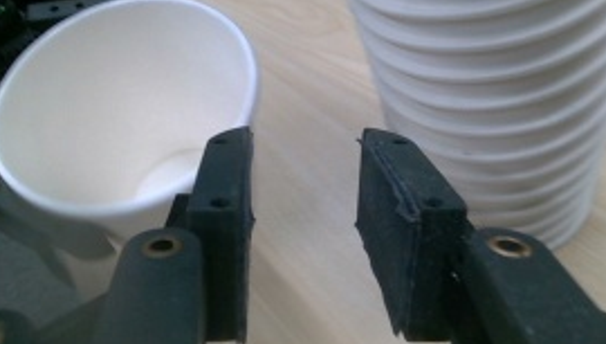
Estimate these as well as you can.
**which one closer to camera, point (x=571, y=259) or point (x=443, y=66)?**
point (x=443, y=66)

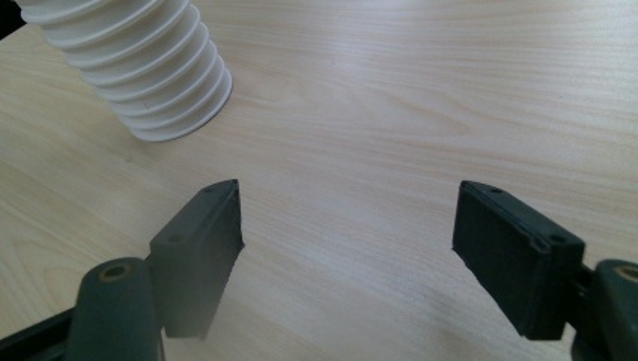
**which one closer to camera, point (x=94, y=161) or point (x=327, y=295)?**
point (x=327, y=295)

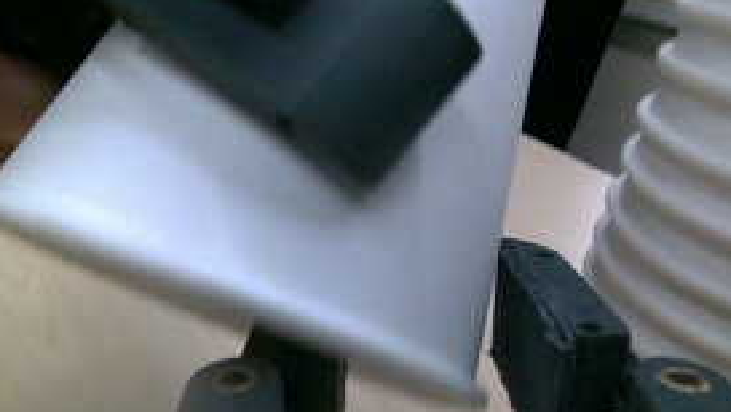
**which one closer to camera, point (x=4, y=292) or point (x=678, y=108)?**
point (x=678, y=108)

